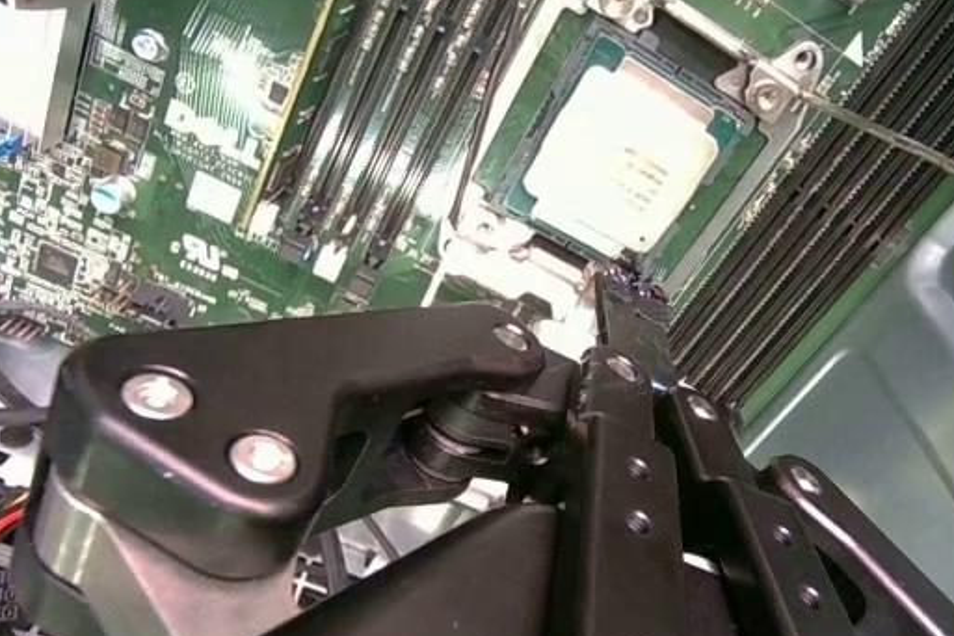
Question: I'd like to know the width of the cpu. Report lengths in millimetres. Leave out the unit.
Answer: 43

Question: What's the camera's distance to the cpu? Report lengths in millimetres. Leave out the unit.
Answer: 199

